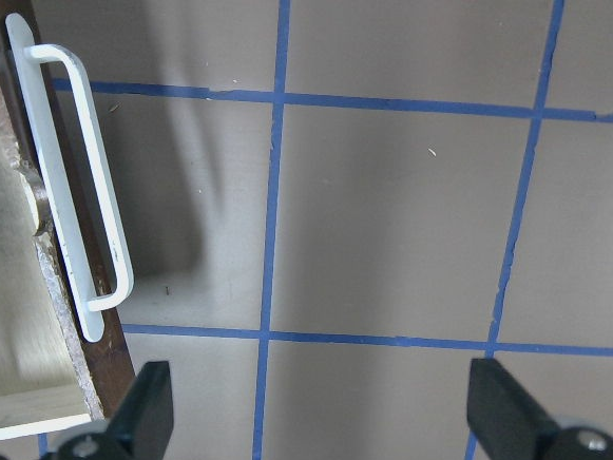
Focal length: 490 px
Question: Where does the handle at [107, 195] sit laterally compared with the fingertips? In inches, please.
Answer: About 4.9 inches to the left.

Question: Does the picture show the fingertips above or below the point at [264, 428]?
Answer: In the picture, the fingertips are above the point at [264, 428].

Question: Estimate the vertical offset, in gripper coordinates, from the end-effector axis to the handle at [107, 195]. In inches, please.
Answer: Move the gripper 1.6 inches up.

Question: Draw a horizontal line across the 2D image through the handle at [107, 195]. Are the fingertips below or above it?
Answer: The fingertips appear below the handle at [107, 195] in the 2D image.

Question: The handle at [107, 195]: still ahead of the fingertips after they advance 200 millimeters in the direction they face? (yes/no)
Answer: no

